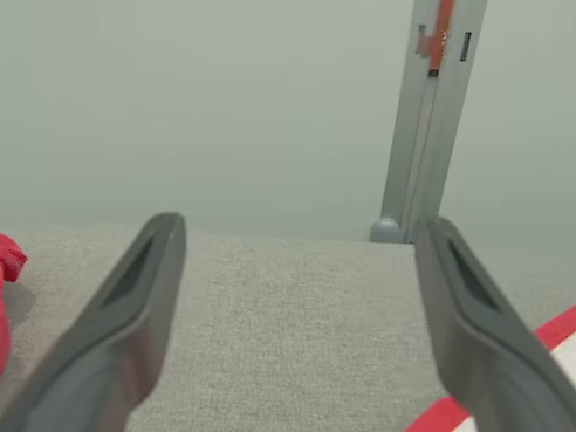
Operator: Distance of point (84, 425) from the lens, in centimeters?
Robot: 7cm
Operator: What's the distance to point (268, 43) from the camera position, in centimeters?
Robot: 68cm
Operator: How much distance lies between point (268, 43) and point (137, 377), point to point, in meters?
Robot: 0.64m
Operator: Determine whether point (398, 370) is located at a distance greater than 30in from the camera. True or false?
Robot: false
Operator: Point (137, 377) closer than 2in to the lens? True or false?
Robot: false
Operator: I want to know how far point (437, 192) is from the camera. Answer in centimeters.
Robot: 76cm
